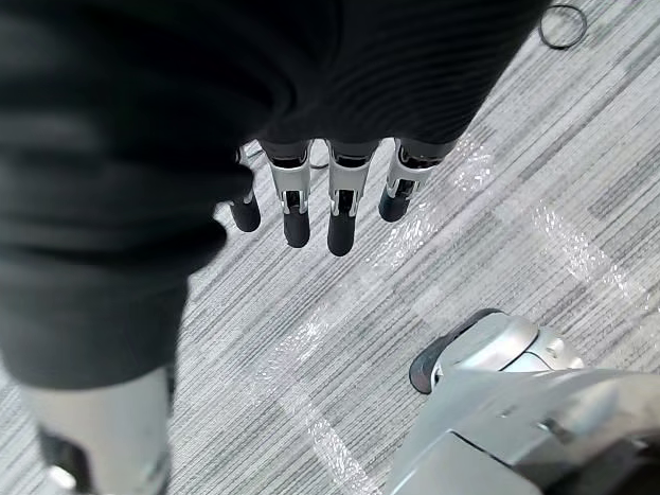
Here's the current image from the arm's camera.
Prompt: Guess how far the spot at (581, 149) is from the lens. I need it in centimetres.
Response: 56.3

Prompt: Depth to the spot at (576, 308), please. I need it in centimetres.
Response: 53.5

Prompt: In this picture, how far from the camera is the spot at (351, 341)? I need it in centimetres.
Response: 58.1

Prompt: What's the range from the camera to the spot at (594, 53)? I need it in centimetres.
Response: 58.0

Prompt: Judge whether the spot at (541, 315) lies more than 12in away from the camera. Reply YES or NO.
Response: YES

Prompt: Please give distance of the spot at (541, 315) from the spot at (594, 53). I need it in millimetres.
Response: 464

